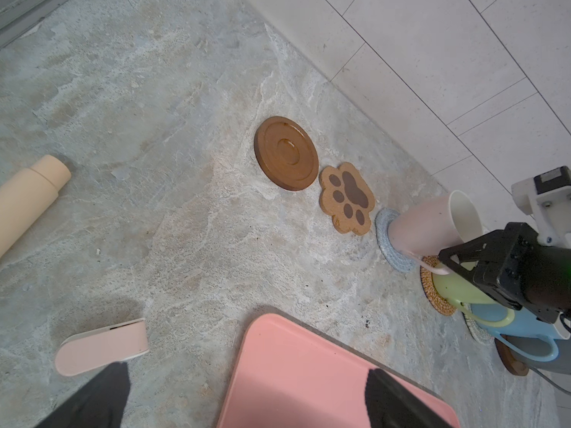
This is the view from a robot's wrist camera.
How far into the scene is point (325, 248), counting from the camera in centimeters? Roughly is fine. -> Around 38 cm.
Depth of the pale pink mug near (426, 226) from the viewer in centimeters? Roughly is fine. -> Around 42 cm.
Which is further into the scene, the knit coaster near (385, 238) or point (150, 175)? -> The knit coaster near (385, 238).
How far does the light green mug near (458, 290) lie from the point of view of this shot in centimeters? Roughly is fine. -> Around 47 cm.
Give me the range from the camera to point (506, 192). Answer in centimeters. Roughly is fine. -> Around 68 cm.
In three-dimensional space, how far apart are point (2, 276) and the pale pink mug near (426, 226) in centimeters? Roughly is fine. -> Around 50 cm.
